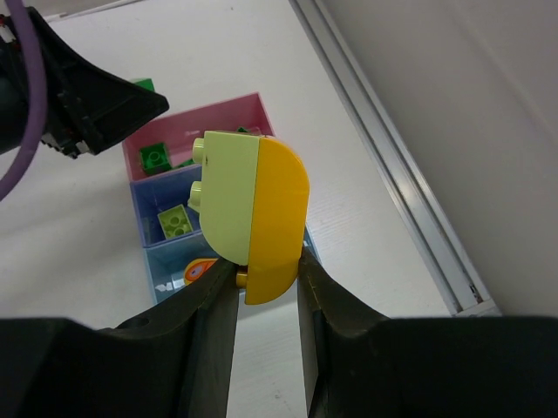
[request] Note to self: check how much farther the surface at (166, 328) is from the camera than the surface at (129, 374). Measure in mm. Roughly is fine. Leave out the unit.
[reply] 21
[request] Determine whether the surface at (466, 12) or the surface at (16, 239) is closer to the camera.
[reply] surface at (466, 12)
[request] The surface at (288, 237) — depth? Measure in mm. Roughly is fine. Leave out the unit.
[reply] 126
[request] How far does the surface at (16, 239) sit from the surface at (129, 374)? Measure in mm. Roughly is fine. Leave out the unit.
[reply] 474
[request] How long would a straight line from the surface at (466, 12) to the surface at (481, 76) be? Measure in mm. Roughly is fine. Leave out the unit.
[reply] 66
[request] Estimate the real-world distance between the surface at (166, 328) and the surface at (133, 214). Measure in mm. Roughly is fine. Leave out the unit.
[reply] 396
